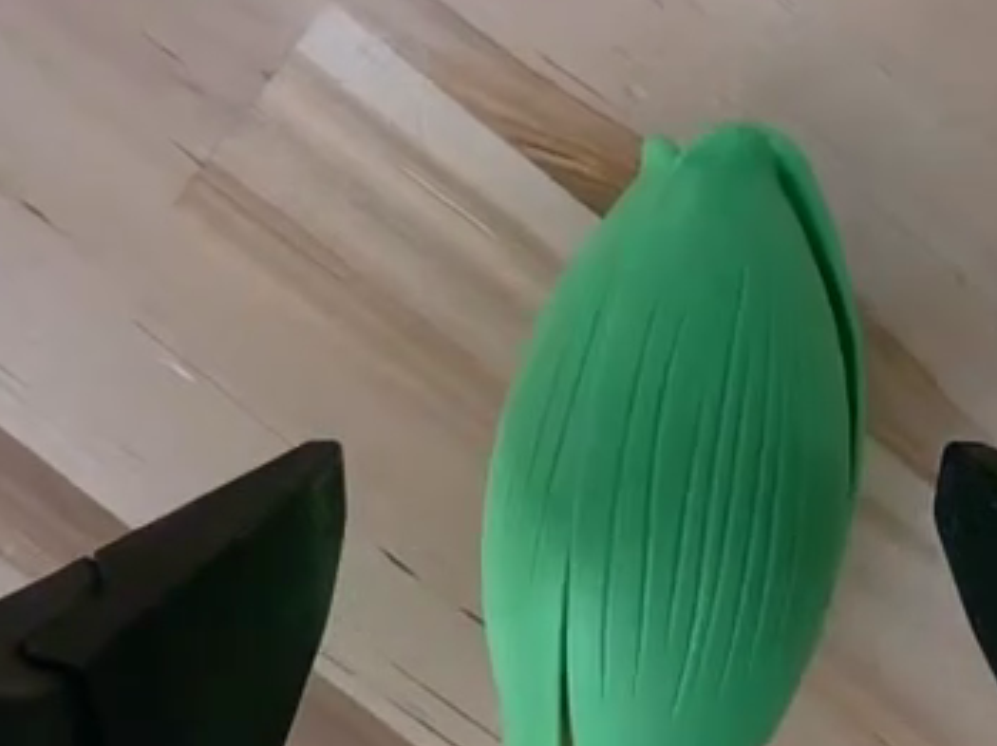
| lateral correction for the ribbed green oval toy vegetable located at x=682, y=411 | right: 0.002 m |
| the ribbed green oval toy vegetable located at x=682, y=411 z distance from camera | 0.110 m |
